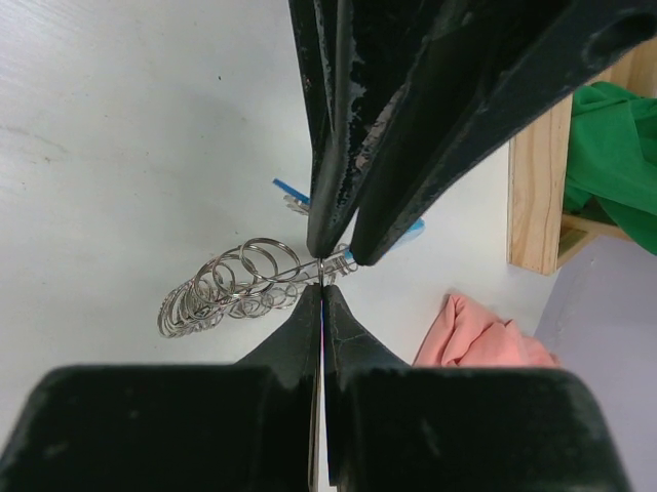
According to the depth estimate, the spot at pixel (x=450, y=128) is 7.6cm from the camera.
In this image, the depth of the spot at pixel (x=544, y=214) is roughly 42.2cm.
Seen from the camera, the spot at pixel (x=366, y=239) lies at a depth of 11.2cm.
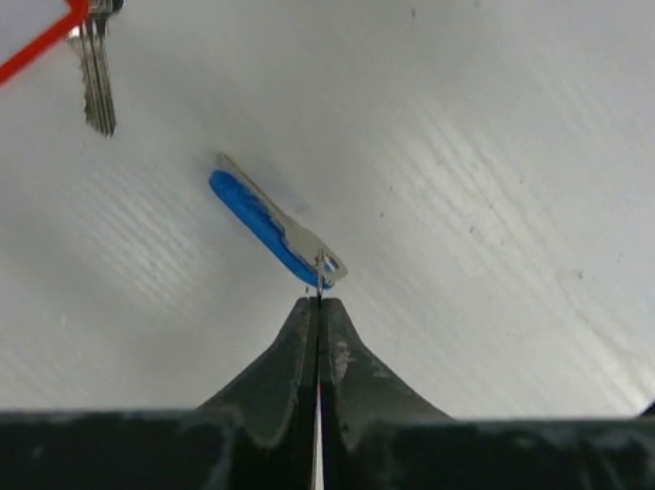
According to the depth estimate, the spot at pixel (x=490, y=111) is 17.7cm from the camera.
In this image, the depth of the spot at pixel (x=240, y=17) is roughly 16.0cm.
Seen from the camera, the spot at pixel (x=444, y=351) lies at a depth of 19.4cm.
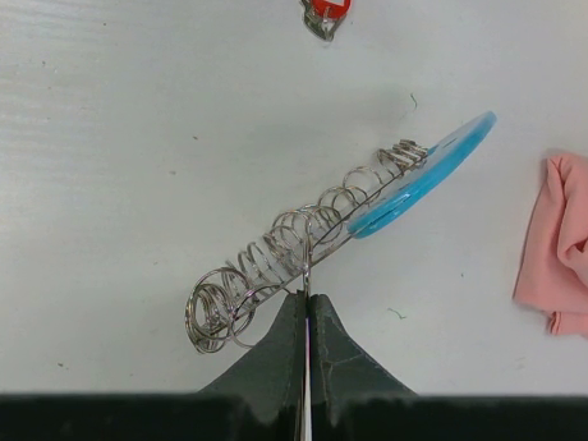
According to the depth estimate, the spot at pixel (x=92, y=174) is 23.5cm from the camera.
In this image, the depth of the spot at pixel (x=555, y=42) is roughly 34.6cm.
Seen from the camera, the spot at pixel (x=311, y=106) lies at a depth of 27.6cm.
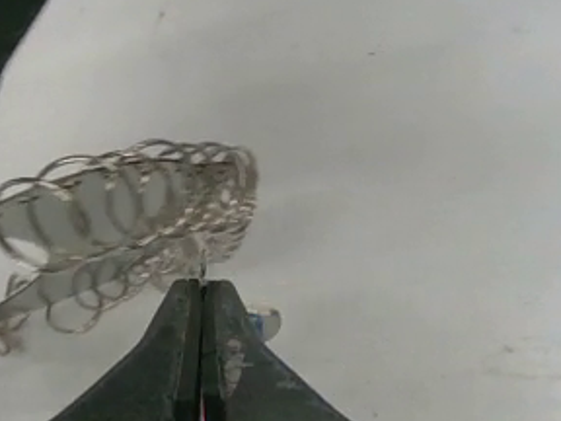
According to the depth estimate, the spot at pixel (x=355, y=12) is 31.2cm from the camera.
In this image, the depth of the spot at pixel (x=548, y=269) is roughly 24.3cm.
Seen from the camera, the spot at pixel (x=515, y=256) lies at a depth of 24.9cm.
